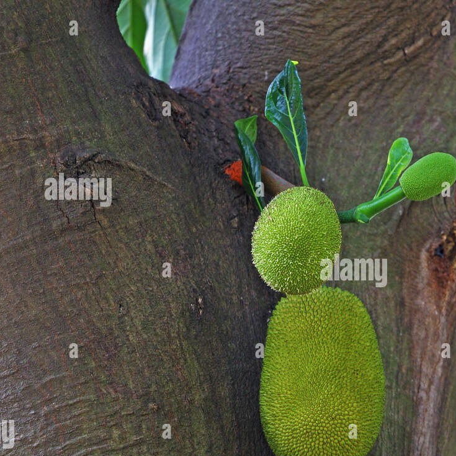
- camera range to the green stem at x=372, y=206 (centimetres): 133.2
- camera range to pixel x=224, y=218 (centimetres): 135.8
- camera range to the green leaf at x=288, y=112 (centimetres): 138.0
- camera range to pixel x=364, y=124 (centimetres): 149.0
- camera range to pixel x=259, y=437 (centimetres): 129.0
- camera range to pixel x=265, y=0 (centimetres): 153.9
